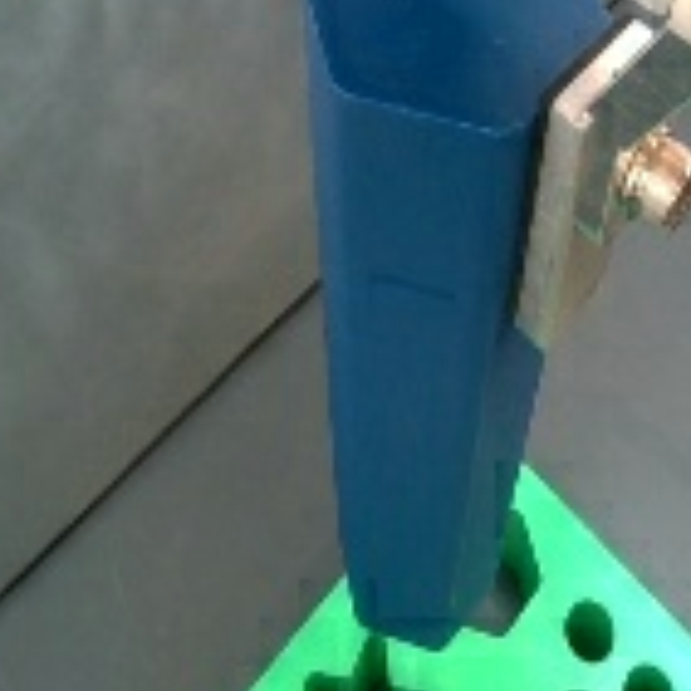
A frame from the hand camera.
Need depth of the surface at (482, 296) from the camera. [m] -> 0.131 metres
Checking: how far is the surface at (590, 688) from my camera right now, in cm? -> 32.2 centimetres
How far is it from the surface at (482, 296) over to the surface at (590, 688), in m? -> 0.239 metres
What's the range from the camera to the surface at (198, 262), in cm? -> 46.1 centimetres
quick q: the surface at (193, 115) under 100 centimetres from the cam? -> yes
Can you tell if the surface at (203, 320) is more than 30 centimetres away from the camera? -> yes
